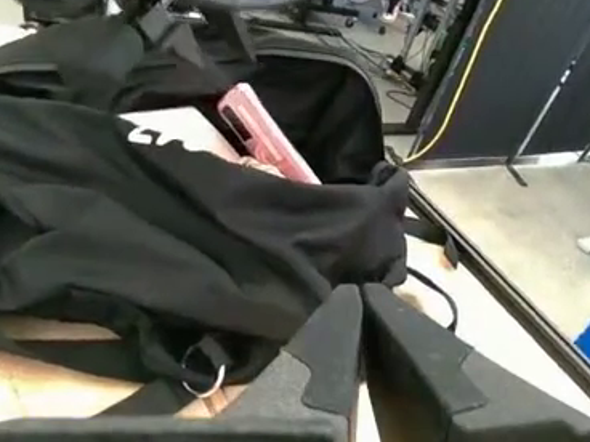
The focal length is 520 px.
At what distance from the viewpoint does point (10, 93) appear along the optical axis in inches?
19.26

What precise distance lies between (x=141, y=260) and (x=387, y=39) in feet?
13.664

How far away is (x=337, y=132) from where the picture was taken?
52.9 centimetres

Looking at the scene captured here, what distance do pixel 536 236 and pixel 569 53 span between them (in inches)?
38.73

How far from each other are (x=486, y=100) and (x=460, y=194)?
19.70 inches

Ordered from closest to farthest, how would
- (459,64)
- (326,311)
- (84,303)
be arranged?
1. (326,311)
2. (84,303)
3. (459,64)

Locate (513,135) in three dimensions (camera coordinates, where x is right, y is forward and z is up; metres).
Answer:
(1.247, 2.911, 0.488)

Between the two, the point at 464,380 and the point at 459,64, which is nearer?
the point at 464,380

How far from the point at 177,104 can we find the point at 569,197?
2945 millimetres

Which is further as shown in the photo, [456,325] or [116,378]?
[456,325]

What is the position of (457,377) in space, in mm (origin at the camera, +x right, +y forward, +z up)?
(21, 66, -20)

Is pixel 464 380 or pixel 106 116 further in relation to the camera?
pixel 106 116

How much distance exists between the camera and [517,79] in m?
2.592

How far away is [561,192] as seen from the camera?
297.4 cm

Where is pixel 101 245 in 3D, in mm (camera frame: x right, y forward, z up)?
(-133, 359, -17)

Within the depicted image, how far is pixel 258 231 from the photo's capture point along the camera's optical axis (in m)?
0.369

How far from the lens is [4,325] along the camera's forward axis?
379 millimetres

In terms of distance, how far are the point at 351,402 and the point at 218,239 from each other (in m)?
0.321

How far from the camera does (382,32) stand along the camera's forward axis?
4240 mm

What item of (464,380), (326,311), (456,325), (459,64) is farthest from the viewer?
(459,64)

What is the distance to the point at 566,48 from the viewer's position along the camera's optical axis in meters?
2.599

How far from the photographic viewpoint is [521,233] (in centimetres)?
249.9

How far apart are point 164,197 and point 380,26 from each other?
167.10 inches
